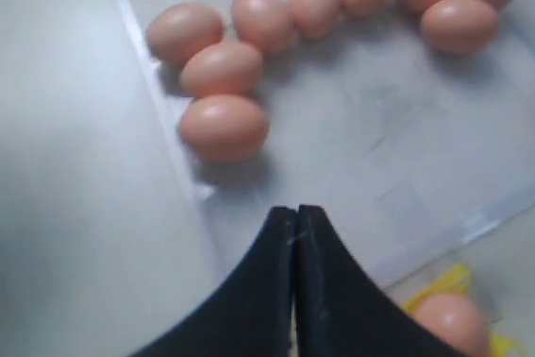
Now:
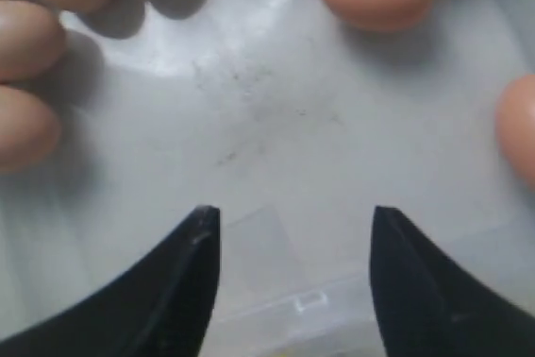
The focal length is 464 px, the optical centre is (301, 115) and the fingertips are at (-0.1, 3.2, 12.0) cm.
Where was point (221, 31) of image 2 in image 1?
[355, 67]
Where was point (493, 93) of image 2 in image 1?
[534, 88]
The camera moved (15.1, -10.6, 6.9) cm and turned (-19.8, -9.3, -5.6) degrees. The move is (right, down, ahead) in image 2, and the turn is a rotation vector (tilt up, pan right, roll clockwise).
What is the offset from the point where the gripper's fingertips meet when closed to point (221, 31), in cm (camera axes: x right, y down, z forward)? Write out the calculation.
Match in image 1: (355, 67)
Lens distortion: small
With the camera's turn undone = (355, 67) rotated by (19.8, 9.3, 5.6) degrees = (458, -103)
Disparity in x = 458 - 221 = 237 px
Pixels from centre = 458 - 301 = 157 px
Depth = (focal length · move right - pixels from centre · move ahead) / disparity = (464 · 15.1 - 157 · 6.9) / 237 = (7006.4 - 1083.3) / 237 = 5923.1 / 237 = 25.0 cm
Right of the camera = (x - centre x) · depth / focal length = (221 - 301) · 25.0 / 464 = -4.3 cm
Down from the camera = (y - centre y) · depth / focal length = (31 - 115) · 25.0 / 464 = -4.5 cm
Offset = (right, down, depth) - fingertips = (-4.3, -4.5, 25.0) - (-0.1, 3.2, 12.0) = (-4.2, -7.7, 13.0) cm
Would closing now pinch that exact spot? no
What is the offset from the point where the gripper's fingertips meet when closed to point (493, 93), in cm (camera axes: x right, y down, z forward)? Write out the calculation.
Match in image 1: (534, 88)
Lens distortion: small
With the camera's turn undone = (534, 88) rotated by (19.8, 9.3, 5.6) degrees = (674, -63)
Disparity in x = 674 - 493 = 181 px
Pixels from centre = 674 - 301 = 373 px
Depth = (focal length · move right - pixels from centre · move ahead) / disparity = (464 · 15.1 - 373 · 6.9) / 181 = (7006.4 - 2573.7) / 181 = 4432.7 / 181 = 24.5 cm
Right of the camera = (x - centre x) · depth / focal length = (493 - 301) · 24.5 / 464 = 10.1 cm
Down from the camera = (y - centre y) · depth / focal length = (93 - 115) · 24.5 / 464 = -1.2 cm
Offset = (right, down, depth) - fingertips = (10.1, -1.2, 24.5) - (-0.1, 3.2, 12.0) = (10.2, -4.4, 12.5) cm
Would closing now pinch that exact spot? no
